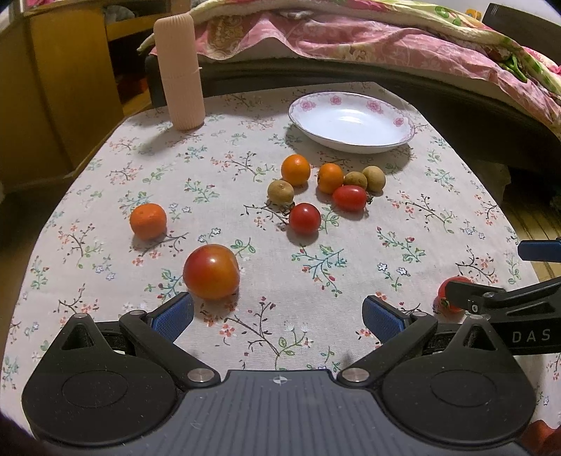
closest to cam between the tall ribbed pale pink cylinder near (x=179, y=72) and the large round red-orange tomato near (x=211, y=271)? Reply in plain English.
Between the tall ribbed pale pink cylinder near (x=179, y=72) and the large round red-orange tomato near (x=211, y=271), the one closer to the camera is the large round red-orange tomato.
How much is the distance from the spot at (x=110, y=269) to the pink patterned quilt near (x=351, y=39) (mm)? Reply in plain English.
The 3D distance between the spot at (x=110, y=269) and the pink patterned quilt near (x=351, y=39) comes to 488 mm.
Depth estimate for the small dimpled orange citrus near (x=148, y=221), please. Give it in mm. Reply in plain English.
Along the camera's viewing axis, the small dimpled orange citrus near (x=148, y=221) is 214 mm out.
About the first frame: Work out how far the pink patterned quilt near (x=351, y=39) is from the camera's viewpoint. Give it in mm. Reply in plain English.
The pink patterned quilt near (x=351, y=39) appears at a camera distance of 348 mm.
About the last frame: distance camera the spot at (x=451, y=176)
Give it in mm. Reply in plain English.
The spot at (x=451, y=176) has a depth from the camera of 288 mm.
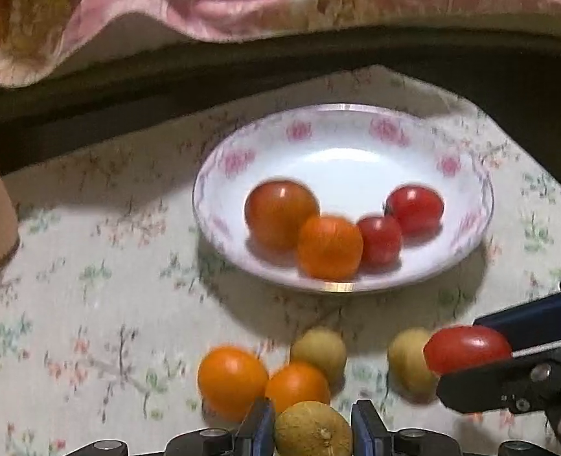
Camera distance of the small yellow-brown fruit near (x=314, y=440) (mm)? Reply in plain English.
The small yellow-brown fruit near (x=314, y=440) sits 125 mm from the camera.
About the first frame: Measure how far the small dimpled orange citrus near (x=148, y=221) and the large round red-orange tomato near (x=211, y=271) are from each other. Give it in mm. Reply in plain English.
A string stretched from the small dimpled orange citrus near (x=148, y=221) to the large round red-orange tomato near (x=211, y=271) would measure 91 mm.
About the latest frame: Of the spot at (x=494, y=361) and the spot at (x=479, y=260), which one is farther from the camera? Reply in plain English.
Comparing the spot at (x=479, y=260) with the spot at (x=494, y=361), the object at greater depth is the spot at (x=479, y=260).
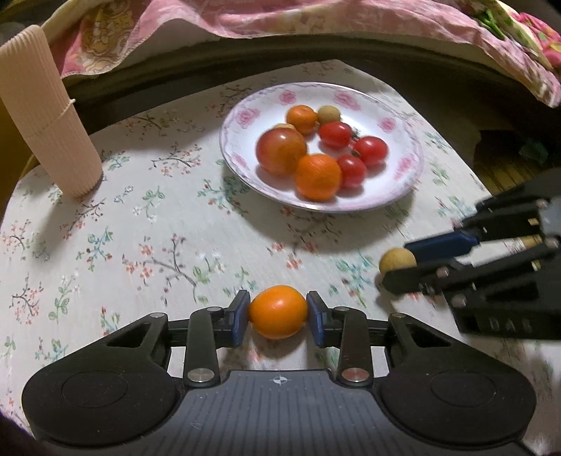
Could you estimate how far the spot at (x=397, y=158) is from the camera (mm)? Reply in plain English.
The camera sees the spot at (x=397, y=158) at a depth of 217 mm.
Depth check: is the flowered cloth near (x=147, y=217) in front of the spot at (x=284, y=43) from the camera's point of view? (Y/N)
Y
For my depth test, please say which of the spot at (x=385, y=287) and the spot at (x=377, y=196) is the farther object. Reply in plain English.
Out of the spot at (x=385, y=287) and the spot at (x=377, y=196), the one further from the camera is the spot at (x=377, y=196).
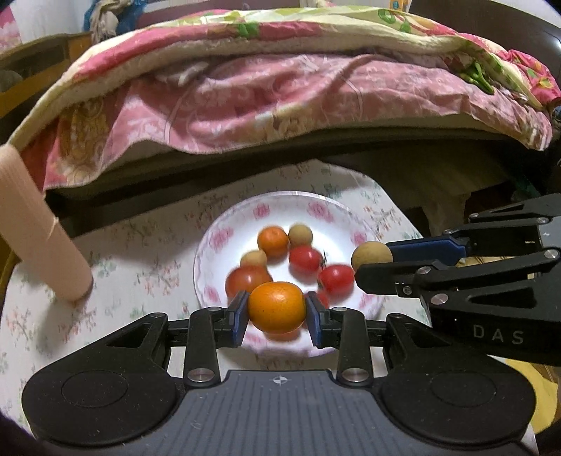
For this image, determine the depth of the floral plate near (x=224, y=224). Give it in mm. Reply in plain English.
The camera's distance to the floral plate near (x=224, y=224) comes out to 268 mm.
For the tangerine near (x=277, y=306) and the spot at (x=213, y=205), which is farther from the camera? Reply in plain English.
Looking at the tangerine near (x=277, y=306) and the spot at (x=213, y=205), the one further back is the spot at (x=213, y=205).
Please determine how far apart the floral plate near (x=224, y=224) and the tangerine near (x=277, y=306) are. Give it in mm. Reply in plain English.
From the floral plate near (x=224, y=224) to the tangerine near (x=277, y=306) it is 154 mm.
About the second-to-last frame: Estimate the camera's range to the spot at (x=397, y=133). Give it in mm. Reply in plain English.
The distance between the lens and the spot at (x=397, y=133) is 226 mm.
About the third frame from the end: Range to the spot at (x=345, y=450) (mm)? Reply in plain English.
Seen from the camera, the spot at (x=345, y=450) lies at a depth of 126 mm.
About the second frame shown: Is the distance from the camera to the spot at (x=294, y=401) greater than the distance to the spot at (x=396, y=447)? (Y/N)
Y
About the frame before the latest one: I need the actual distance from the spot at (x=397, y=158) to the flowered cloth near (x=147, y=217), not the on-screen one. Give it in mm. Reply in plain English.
The real-world distance between the spot at (x=397, y=158) and the flowered cloth near (x=147, y=217) is approximately 229 mm.
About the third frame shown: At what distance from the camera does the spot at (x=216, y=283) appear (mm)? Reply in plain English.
The z-distance from the camera to the spot at (x=216, y=283) is 176 mm.
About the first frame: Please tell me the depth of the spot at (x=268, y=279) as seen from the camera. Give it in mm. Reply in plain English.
The camera is separated from the spot at (x=268, y=279) by 206 mm.
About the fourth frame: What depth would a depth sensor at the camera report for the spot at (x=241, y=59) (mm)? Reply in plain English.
The spot at (x=241, y=59) appears at a camera distance of 246 mm.
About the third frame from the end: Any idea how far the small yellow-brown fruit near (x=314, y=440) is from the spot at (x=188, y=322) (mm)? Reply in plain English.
Measured point to point, the small yellow-brown fruit near (x=314, y=440) and the spot at (x=188, y=322) are 140 mm apart.
